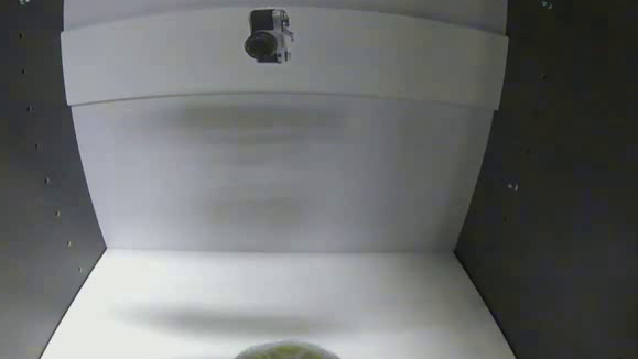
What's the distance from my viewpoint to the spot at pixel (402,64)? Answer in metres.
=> Roughly 0.243m.
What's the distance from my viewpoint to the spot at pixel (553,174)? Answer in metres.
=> Roughly 0.195m.
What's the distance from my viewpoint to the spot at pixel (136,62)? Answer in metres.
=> Roughly 0.225m.
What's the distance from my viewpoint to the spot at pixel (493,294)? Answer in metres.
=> Roughly 0.252m.
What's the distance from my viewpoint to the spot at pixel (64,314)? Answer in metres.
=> Roughly 0.211m.
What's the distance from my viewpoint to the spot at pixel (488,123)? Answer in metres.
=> Roughly 0.268m.
